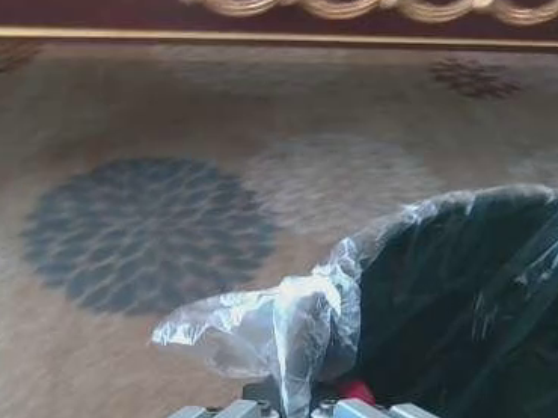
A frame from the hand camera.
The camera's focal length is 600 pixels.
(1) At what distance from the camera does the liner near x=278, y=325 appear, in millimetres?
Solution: 171
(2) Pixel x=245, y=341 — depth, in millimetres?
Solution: 175
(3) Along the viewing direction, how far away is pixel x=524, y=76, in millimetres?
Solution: 1447
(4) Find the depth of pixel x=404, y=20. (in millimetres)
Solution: 698
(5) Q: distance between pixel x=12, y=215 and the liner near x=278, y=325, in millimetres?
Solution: 821
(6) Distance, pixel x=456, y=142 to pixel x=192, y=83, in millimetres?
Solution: 551
